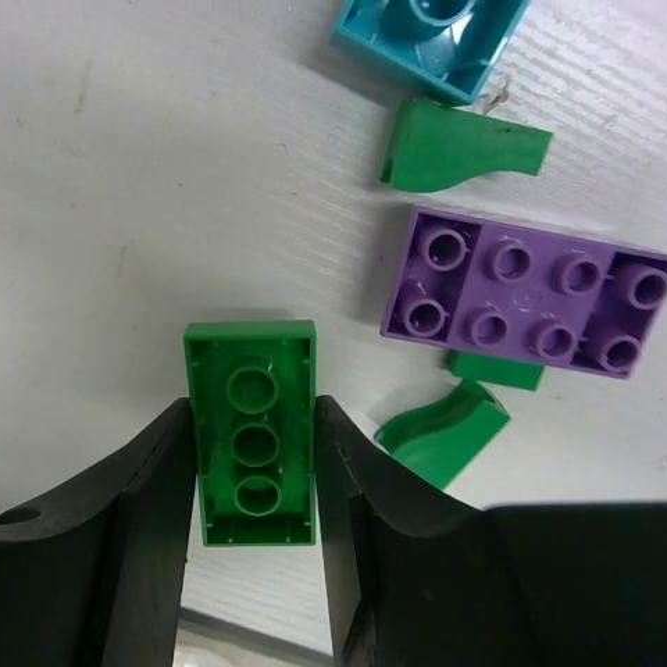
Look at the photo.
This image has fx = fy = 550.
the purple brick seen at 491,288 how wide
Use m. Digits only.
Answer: 0.031
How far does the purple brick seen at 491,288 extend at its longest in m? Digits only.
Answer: 0.060
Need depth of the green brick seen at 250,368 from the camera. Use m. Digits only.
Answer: 0.132
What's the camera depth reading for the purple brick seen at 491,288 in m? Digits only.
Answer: 0.126
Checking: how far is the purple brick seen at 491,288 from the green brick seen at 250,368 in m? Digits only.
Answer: 0.059
